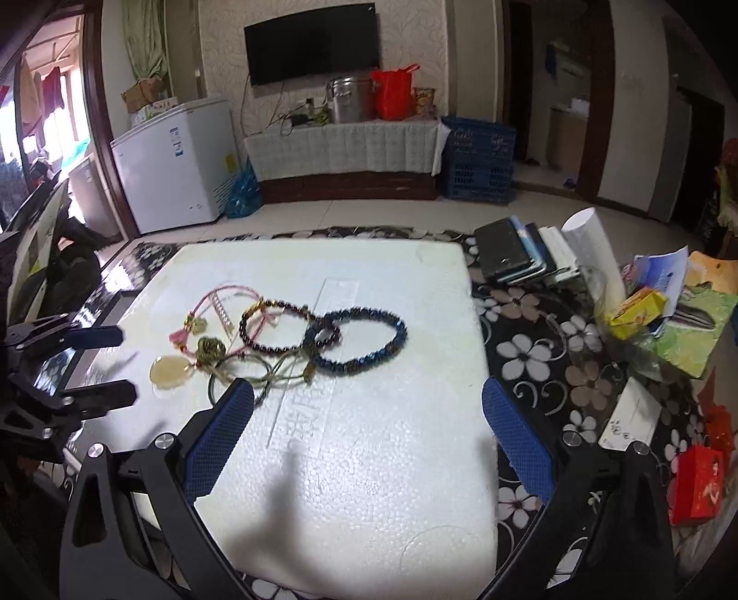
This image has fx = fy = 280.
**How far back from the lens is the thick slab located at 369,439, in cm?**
13.8 cm.

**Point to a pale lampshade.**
Not found.

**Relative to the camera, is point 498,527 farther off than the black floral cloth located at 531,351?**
Nope.

